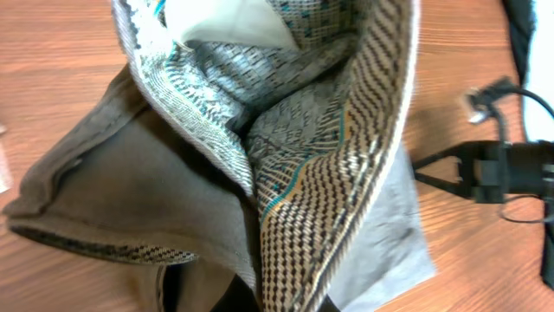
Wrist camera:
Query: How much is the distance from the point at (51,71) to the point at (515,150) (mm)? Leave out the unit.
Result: 458
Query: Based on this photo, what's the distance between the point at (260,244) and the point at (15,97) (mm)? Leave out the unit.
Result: 265
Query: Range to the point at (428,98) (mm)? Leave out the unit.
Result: 414
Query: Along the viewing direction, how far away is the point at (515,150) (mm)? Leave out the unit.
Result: 297
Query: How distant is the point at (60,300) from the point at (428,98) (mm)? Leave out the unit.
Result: 489
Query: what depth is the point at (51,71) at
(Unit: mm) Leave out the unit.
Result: 242
